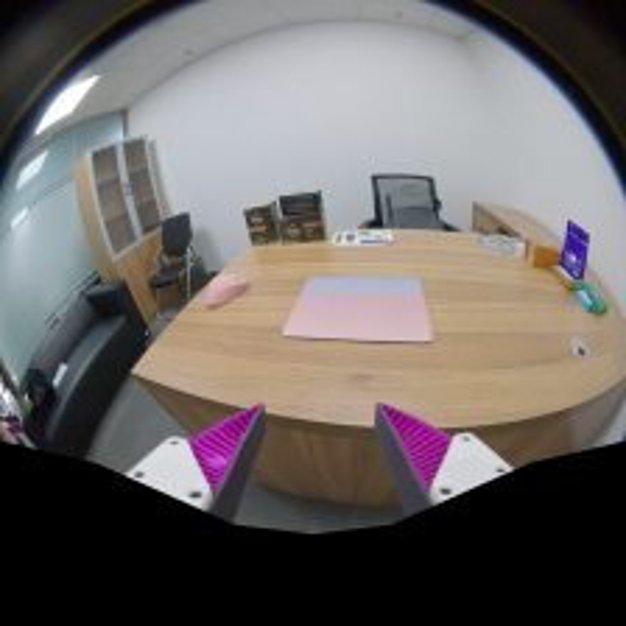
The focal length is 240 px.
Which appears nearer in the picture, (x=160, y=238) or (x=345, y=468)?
(x=345, y=468)

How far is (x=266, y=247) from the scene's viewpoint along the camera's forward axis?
838 mm

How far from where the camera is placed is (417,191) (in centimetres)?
125.5

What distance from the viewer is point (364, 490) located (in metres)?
0.513

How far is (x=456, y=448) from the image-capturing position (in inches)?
3.17

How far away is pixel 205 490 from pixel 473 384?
1.138 ft

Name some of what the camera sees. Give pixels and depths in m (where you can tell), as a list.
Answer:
- large oval wooden table (392,364): 0.343 m
- pink mat (361,311): 0.454 m
- purple box (577,250)

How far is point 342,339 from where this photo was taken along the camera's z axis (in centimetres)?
40.4

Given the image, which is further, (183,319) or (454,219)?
(454,219)

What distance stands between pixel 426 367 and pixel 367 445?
144 mm

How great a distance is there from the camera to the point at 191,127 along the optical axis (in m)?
1.573

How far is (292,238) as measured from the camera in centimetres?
81.3

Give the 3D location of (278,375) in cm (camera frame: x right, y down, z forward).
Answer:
(-5.4, 9.6, 35.9)

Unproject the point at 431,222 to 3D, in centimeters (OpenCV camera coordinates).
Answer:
(68.9, -52.6, 123.8)

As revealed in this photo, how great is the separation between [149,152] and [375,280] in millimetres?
2653

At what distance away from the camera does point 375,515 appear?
2.099 feet

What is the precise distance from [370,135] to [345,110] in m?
0.291

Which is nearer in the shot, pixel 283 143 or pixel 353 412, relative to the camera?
pixel 353 412
